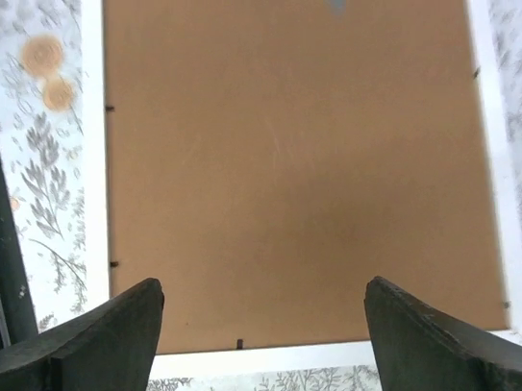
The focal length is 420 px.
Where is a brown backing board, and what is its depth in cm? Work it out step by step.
Position in the image: (299, 186)
Edge pixels: (109, 178), (485, 158)
Span in the image = sqrt((485 - 109)^2 + (178 - 158)^2) = 377 px
Actual span ≈ 30.5 cm
Distance from the camera = focal length * actual span / span in the image = 420 * 30.5 / 377 = 34.0 cm
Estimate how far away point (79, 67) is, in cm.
36.8
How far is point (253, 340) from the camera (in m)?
0.321
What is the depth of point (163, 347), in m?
0.321
